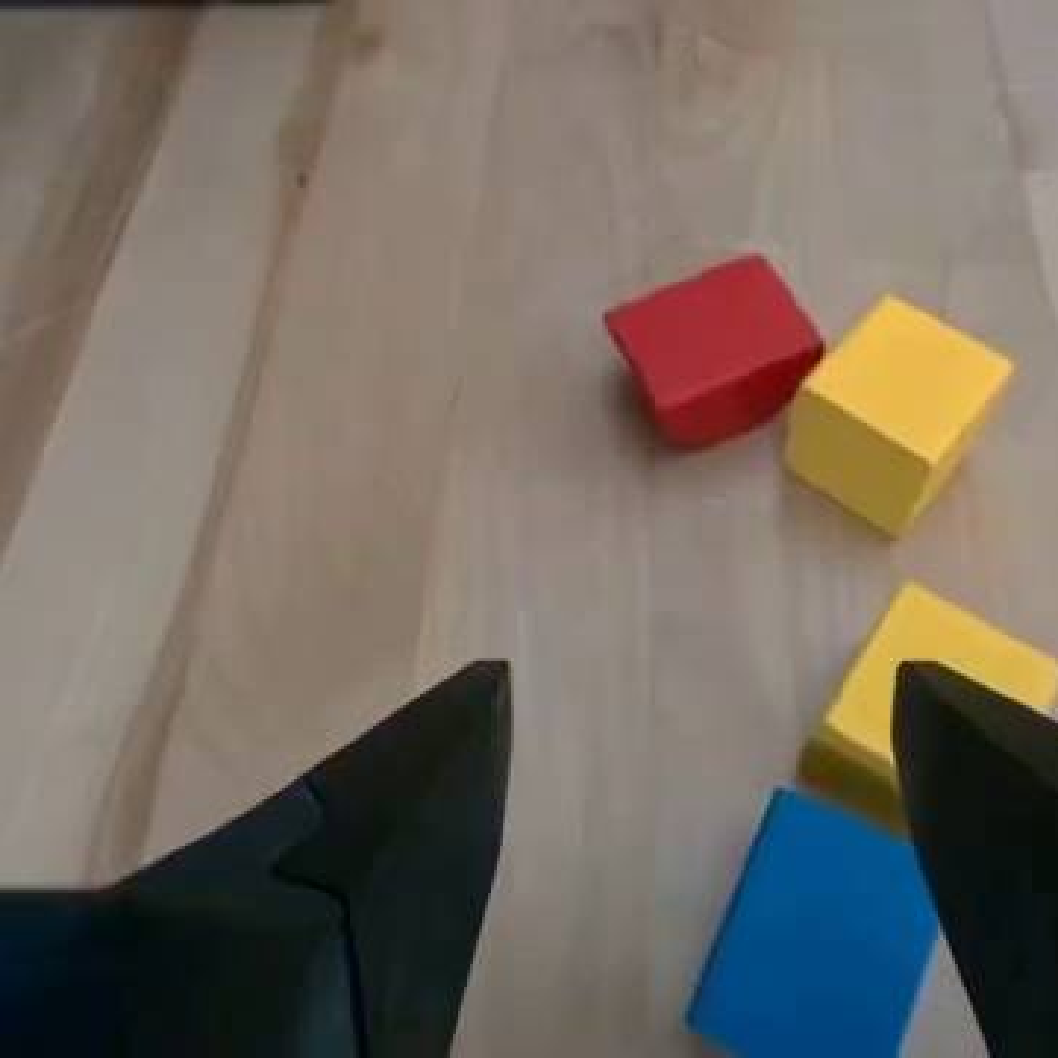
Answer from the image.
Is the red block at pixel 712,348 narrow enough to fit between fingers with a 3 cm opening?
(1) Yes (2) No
2
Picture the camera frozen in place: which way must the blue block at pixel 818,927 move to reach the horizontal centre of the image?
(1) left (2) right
1
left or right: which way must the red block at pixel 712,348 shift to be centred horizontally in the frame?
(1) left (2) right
1
